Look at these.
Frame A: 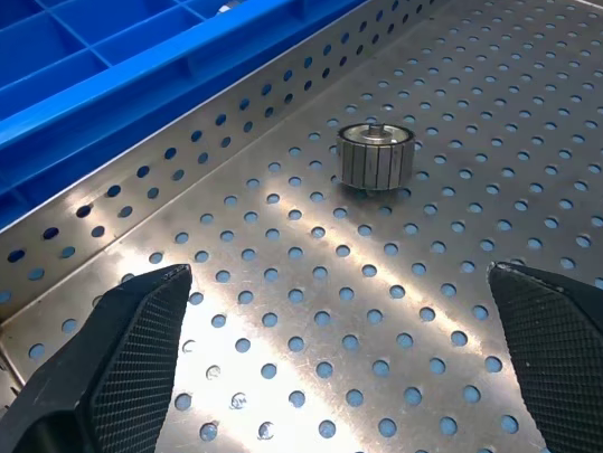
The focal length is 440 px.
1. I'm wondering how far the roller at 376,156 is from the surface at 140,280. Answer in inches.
5.7
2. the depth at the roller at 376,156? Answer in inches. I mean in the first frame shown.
8.1
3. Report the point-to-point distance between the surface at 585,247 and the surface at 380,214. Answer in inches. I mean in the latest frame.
3.9
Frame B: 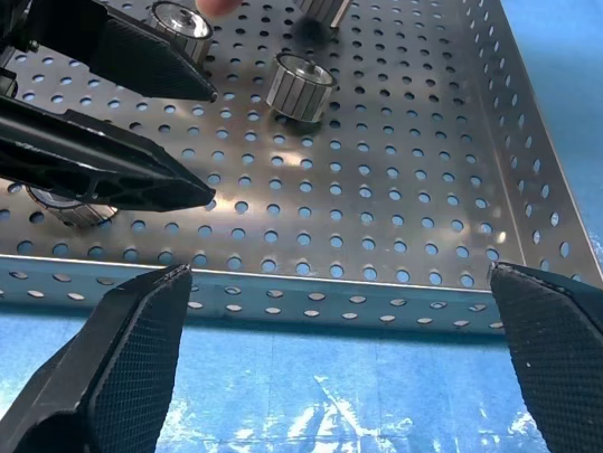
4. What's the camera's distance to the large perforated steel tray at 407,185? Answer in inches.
8.9
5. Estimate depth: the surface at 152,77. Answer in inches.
7.4
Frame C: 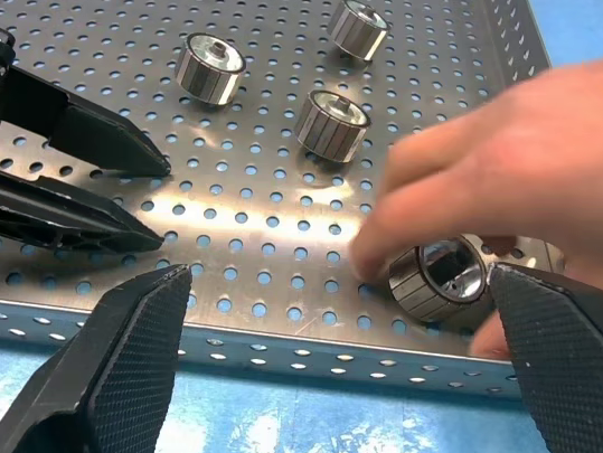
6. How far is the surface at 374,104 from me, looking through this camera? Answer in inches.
10.6
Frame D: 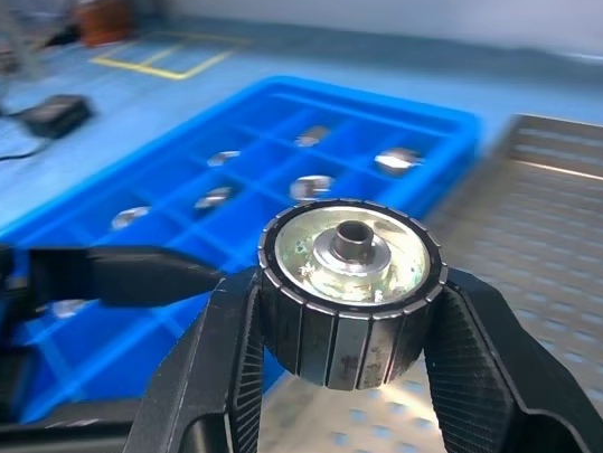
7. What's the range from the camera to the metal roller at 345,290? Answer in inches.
3.1
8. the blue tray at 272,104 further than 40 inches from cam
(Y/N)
N
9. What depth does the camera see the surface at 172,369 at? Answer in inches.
2.5
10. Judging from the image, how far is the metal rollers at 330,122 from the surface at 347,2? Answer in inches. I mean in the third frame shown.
4.2
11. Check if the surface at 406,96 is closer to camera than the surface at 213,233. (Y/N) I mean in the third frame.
N
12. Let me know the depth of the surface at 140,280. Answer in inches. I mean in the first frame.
3.4
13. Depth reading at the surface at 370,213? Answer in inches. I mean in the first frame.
8.9
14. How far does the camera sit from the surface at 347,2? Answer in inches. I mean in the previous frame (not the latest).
10.8
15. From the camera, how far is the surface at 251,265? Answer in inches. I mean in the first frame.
8.2
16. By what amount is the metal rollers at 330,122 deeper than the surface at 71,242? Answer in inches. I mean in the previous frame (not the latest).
1.9
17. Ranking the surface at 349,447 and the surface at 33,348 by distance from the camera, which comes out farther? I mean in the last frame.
surface at 349,447
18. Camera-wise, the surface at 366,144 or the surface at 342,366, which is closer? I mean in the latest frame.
surface at 342,366
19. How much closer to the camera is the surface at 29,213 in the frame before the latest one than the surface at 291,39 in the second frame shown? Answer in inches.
5.2
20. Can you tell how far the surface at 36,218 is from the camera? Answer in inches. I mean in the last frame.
12.8
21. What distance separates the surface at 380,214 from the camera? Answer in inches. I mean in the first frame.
8.9
